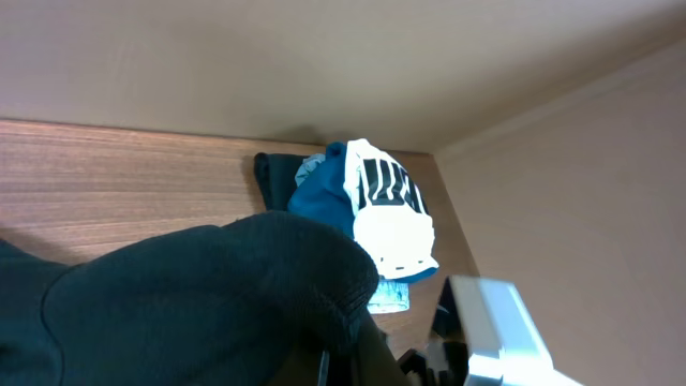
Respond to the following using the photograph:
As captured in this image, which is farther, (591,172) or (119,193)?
(591,172)

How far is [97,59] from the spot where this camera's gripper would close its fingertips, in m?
0.415

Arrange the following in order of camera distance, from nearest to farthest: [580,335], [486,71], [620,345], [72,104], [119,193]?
[72,104] < [119,193] < [486,71] < [620,345] < [580,335]

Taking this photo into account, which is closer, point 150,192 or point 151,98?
point 151,98

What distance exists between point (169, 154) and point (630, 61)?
0.843m

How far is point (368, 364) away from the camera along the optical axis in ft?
0.200

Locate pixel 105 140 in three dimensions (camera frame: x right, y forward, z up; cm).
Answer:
(-32.9, 47.4, 7.3)

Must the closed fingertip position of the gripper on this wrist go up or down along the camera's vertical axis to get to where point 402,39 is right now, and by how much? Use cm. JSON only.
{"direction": "up", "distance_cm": 23.7}

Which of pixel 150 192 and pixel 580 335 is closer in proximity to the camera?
pixel 150 192

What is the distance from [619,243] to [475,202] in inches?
12.07

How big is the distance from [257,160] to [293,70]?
0.605ft

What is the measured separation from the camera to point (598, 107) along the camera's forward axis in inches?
27.20

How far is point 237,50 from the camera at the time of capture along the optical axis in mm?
405

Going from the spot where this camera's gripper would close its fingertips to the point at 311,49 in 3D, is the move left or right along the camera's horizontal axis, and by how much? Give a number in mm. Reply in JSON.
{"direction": "left", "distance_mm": 40}

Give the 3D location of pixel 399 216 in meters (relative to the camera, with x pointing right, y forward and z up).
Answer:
(0.088, 0.561, -0.035)

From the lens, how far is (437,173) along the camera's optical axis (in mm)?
958

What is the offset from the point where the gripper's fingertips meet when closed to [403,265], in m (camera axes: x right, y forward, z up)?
(0.094, 0.455, -0.079)

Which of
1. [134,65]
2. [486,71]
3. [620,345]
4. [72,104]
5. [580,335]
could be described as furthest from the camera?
[580,335]

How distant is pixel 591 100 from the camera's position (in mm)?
702

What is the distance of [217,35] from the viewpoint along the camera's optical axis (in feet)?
1.228

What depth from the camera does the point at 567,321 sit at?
731 millimetres

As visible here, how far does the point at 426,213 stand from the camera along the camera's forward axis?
2.009 ft

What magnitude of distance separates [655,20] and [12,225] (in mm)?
943

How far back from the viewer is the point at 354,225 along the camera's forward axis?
515 millimetres

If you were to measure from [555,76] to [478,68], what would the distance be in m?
0.216

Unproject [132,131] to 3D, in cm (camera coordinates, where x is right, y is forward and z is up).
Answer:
(-30.8, 50.2, 9.1)

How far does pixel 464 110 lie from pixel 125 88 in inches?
23.70
